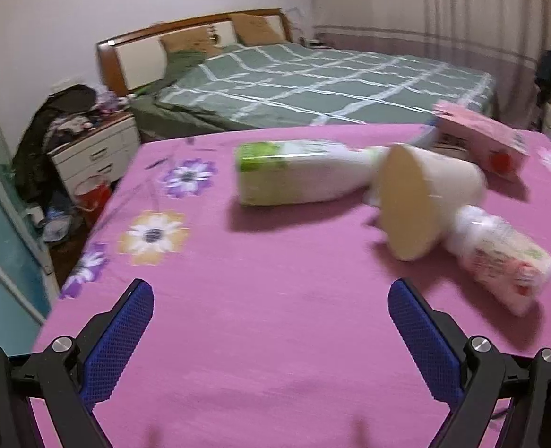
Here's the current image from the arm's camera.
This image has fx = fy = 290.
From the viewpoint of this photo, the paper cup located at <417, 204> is 179mm away.
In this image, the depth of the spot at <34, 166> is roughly 1251mm.
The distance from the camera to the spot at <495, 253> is 147mm.
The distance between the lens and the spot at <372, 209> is 253mm.
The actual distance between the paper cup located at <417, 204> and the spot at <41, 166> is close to 1862mm.
